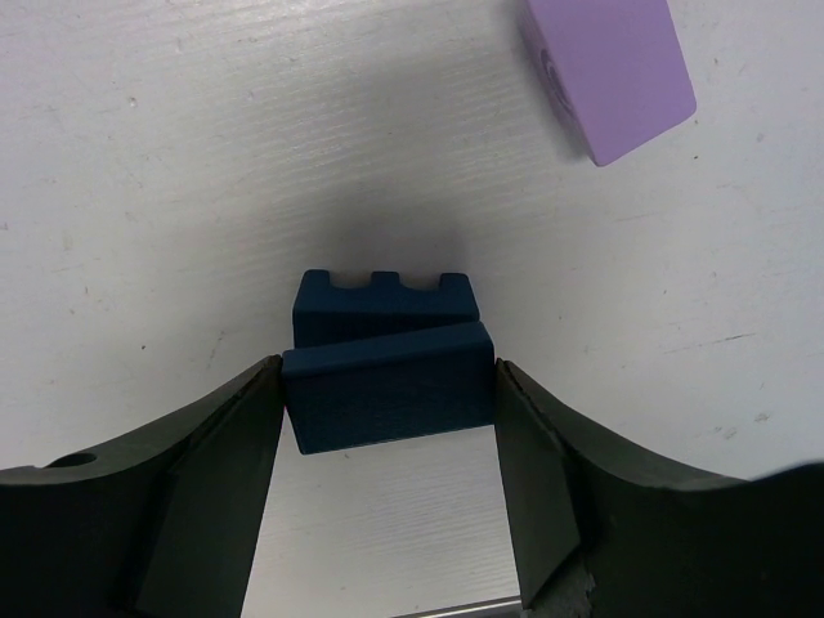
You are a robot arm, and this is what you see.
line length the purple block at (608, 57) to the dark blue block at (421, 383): 3.9 in
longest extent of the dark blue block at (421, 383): 2.3 in
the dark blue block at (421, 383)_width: 1.2 in
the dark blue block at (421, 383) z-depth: 5.6 in
